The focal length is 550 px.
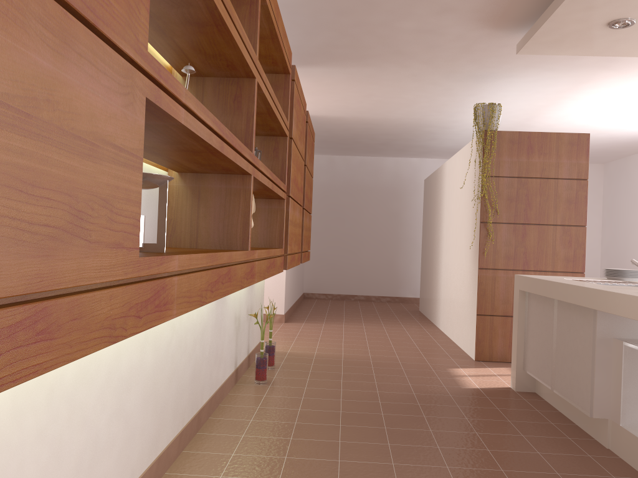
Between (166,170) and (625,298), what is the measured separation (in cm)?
195

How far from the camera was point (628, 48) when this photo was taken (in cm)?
373

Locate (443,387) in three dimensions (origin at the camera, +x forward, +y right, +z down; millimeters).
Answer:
(3823, 860, 1028)

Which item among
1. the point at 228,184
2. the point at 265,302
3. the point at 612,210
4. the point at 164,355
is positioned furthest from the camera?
the point at 612,210

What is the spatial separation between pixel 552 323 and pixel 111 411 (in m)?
2.57

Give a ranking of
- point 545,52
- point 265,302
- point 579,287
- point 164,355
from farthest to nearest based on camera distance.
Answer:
point 265,302
point 545,52
point 579,287
point 164,355

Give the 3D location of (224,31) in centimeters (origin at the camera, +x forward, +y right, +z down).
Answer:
(151, -26, -57)

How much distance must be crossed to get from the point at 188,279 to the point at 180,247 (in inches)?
30.6

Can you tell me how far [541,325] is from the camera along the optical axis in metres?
3.47

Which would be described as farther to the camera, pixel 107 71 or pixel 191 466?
pixel 191 466

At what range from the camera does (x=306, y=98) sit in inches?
230

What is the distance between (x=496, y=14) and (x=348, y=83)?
188 cm

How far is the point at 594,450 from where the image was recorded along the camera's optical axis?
2.70m

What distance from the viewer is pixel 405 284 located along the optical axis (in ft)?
31.1

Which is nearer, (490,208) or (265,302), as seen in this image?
(490,208)

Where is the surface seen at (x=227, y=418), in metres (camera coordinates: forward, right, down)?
(2.97, -0.49, 0.97)

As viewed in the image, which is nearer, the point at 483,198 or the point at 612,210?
the point at 483,198

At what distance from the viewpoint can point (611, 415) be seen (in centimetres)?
273

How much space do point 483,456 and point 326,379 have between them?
151 centimetres

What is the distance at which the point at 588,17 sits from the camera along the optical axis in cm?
325

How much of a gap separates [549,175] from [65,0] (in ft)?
15.4

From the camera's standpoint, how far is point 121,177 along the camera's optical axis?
2.70 ft

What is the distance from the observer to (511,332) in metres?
4.76
